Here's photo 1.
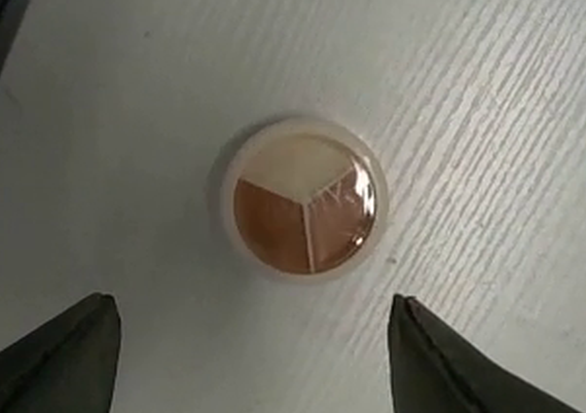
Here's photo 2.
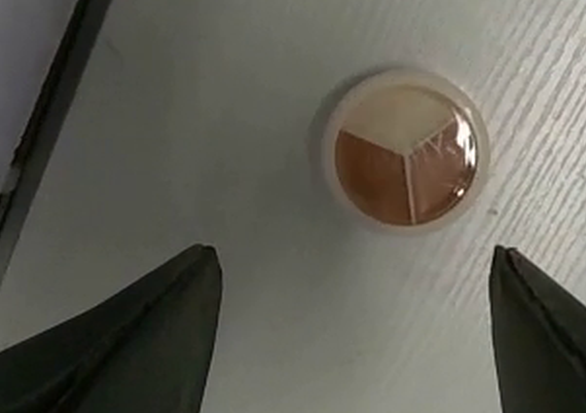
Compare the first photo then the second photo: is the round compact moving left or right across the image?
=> right
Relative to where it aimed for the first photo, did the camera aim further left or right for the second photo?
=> left
